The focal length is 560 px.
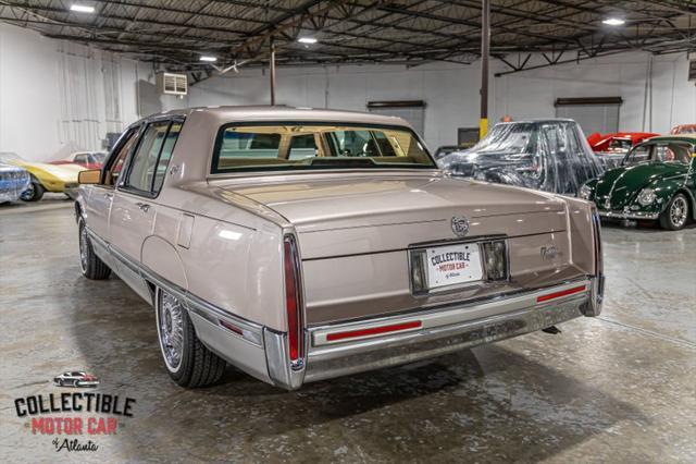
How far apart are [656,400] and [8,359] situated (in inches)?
143

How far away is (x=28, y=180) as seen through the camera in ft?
41.0

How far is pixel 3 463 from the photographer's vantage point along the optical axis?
2232mm

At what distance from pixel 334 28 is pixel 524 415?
61.7 feet

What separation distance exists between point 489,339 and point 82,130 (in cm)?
2128

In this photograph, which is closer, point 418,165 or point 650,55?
point 418,165

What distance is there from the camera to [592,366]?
3236 mm

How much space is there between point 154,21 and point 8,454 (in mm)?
17549

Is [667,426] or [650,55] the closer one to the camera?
[667,426]

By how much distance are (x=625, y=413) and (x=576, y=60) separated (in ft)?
75.2

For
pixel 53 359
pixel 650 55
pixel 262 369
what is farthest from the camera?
pixel 650 55

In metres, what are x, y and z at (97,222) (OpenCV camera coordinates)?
(-1.93, -0.07, 4.30)

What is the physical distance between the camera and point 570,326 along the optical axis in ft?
13.0

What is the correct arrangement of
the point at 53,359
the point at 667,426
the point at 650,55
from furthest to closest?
the point at 650,55 → the point at 53,359 → the point at 667,426

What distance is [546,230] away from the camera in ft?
8.56

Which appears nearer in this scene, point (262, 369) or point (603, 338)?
point (262, 369)

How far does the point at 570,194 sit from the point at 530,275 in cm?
742

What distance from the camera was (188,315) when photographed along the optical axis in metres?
2.67

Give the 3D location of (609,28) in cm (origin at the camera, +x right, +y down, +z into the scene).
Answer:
(932, -722, 1988)

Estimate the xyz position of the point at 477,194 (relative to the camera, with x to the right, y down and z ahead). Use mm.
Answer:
(617, -178, 2650)

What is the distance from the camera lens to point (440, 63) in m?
25.1

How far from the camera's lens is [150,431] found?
248 cm

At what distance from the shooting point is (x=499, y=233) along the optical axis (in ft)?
8.09
